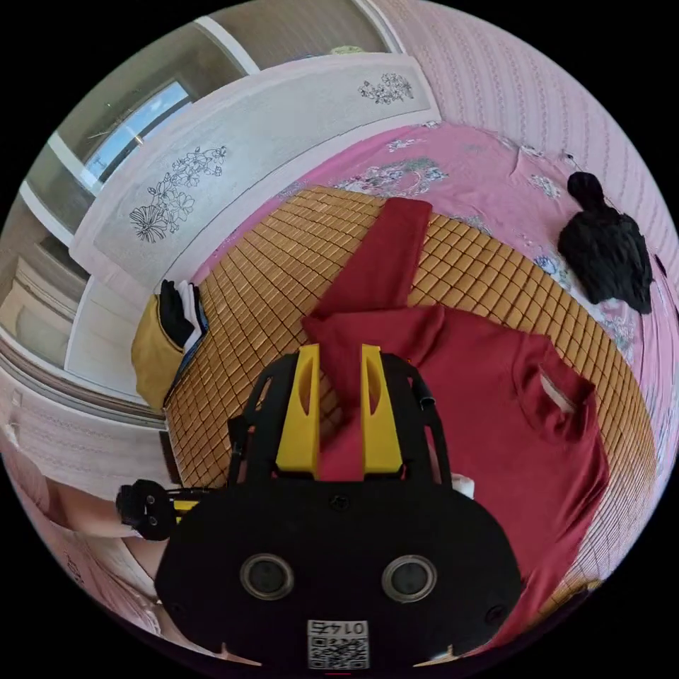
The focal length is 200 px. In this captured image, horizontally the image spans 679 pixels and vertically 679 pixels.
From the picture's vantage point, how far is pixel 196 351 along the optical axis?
0.433m

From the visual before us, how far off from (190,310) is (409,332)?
0.541 m

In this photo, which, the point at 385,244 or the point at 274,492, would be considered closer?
the point at 274,492

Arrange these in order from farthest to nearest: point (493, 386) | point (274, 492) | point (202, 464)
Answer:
1. point (202, 464)
2. point (493, 386)
3. point (274, 492)

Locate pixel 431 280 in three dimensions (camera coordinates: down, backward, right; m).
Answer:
(-0.104, -0.284, 0.143)

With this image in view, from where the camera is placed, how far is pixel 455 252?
286 mm

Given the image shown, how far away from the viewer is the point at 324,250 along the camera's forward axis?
0.394 meters

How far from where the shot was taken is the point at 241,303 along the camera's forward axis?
0.428 metres

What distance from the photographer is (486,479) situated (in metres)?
0.165

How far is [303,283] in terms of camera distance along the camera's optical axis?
1.231 ft

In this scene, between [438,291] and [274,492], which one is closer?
[274,492]

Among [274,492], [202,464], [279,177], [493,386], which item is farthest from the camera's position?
[279,177]

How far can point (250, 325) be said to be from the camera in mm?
387

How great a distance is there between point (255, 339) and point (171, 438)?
0.362m

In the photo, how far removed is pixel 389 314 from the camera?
0.921ft

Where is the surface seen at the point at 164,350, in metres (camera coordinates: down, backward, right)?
(0.009, -0.341, -0.395)

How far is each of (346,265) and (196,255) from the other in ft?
2.131

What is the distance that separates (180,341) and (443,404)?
0.539 meters

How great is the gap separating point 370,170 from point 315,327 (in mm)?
593

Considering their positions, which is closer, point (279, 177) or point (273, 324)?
point (273, 324)

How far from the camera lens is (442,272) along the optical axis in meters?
0.282

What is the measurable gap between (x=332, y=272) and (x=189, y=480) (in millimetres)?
536

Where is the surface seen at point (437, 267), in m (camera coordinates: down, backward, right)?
(-0.129, -0.289, 0.159)
